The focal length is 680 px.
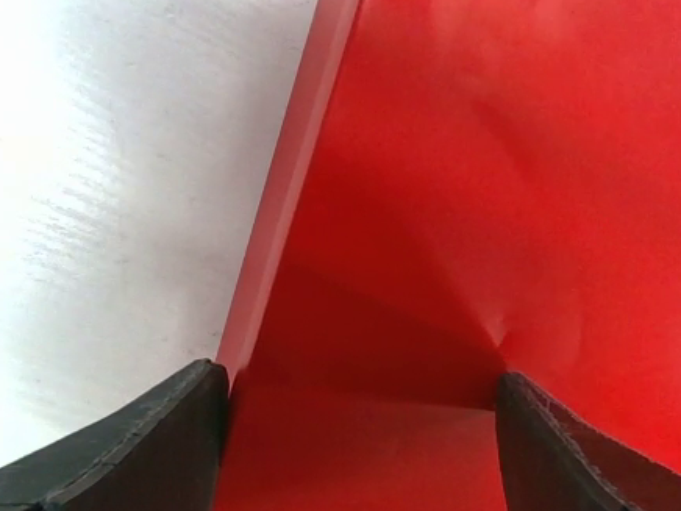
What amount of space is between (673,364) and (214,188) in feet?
0.426

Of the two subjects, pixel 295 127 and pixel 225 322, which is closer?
pixel 295 127

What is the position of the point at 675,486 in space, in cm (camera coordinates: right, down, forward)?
(4.2, 2.9, 7.9)

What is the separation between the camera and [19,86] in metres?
0.168

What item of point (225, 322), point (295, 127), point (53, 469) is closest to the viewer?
point (53, 469)

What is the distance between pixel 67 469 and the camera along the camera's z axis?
3.46 inches

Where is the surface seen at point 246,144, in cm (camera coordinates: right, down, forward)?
(-2.4, -2.9, 18.3)

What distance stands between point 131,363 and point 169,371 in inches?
0.43

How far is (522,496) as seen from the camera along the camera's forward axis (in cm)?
11.7

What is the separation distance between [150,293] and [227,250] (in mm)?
24

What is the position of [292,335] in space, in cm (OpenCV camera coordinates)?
(-1.0, 1.8, 14.7)

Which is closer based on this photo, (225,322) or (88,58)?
(88,58)

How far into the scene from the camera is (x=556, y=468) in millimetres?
94

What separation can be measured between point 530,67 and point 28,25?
0.114 meters

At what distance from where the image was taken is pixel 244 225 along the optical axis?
7.52 inches

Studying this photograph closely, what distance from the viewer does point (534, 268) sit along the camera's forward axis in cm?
15.5

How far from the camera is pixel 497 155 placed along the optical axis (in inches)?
5.84

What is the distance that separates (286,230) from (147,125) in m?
0.055

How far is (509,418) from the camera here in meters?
0.130

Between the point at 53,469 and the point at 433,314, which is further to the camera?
the point at 433,314

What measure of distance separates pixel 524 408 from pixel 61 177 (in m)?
0.128

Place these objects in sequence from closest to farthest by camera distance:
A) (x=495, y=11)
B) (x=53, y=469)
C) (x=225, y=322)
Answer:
(x=53, y=469), (x=495, y=11), (x=225, y=322)

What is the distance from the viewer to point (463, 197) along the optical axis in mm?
149
